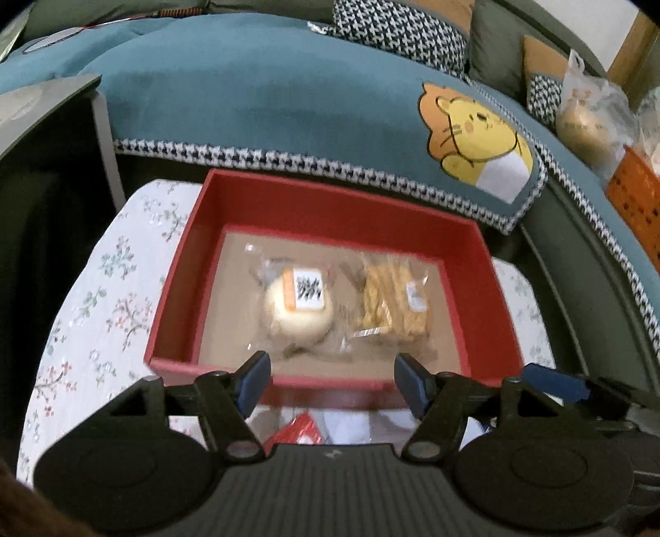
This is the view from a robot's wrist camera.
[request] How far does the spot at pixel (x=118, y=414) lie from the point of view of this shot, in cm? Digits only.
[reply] 6.6
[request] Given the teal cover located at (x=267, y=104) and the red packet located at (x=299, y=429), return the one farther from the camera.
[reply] teal cover
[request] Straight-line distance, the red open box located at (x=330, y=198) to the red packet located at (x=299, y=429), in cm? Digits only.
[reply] 20.6
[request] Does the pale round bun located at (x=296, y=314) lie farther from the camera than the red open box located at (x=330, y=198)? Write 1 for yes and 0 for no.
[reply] 0
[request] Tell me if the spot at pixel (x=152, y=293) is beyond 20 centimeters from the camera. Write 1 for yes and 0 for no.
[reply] 1
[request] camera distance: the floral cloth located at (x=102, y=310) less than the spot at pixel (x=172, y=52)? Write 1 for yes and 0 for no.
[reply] 1
